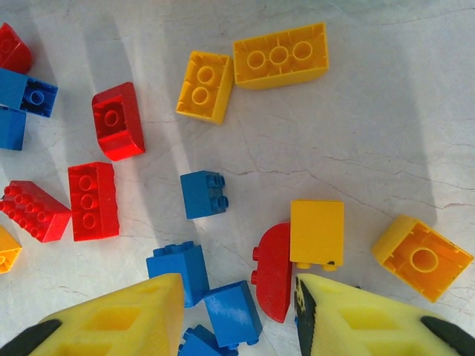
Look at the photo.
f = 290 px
Q: If the screen darkens row by row starting at the bottom, which of the plain yellow block at pixel (318, 234) or the blue brick at pixel (234, 311) goes dark first?
A: The blue brick.
Q: To make more packing room between the gripper and the plain yellow block at pixel (318, 234), which direction should the plain yellow block at pixel (318, 234) be pushed, as seen from the camera, left or right?
A: Right.
Q: Sweeping your eyes across the image from left to right, which do you reach first, the blue brick at pixel (234, 311) or the plain yellow block at pixel (318, 234)?
A: The blue brick.
